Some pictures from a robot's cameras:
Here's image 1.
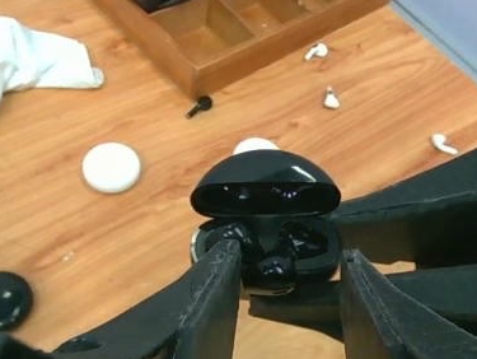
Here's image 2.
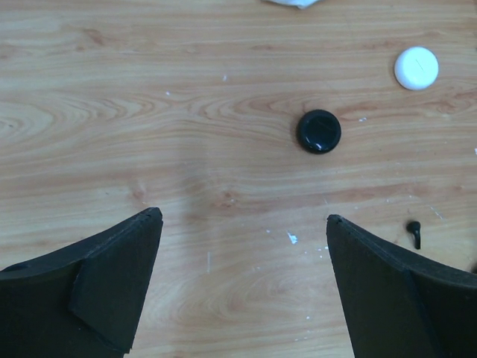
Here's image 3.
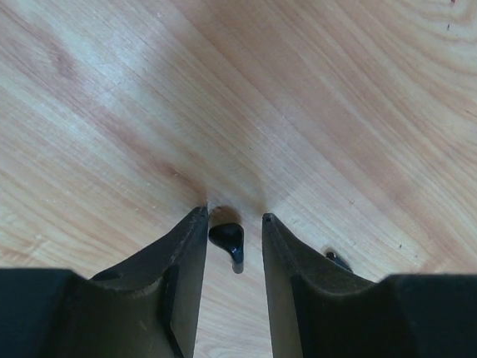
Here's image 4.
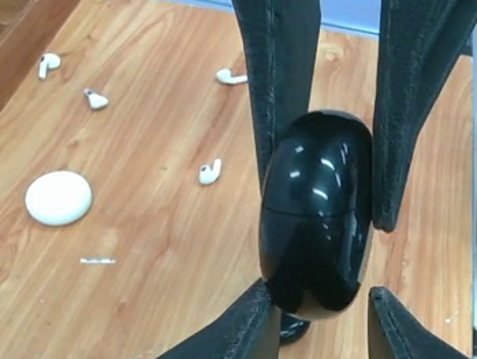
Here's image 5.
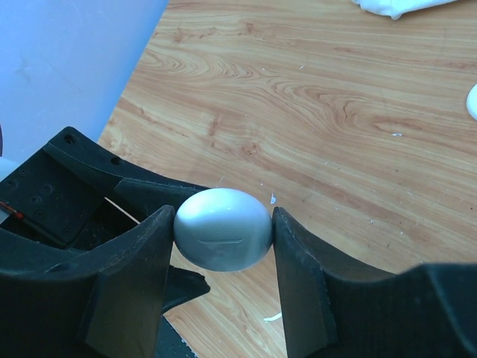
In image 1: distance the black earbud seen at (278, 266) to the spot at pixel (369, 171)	385 mm
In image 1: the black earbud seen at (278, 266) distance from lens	151 mm
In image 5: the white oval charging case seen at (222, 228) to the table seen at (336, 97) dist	299 mm
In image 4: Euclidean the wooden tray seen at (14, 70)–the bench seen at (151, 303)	298 mm
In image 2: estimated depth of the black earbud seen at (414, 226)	326 mm
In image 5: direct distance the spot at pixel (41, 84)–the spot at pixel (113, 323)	661 mm
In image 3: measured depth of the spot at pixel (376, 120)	139 mm
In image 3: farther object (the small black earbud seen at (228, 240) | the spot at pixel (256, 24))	The small black earbud seen at (228, 240)
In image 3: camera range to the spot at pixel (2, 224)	141 mm
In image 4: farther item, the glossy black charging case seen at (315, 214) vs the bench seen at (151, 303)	The bench
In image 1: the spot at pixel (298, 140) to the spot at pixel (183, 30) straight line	185 mm
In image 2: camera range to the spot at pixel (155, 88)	312 mm
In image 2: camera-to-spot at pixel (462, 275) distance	75 mm
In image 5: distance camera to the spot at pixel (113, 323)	72 mm
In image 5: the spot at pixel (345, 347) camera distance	61 mm
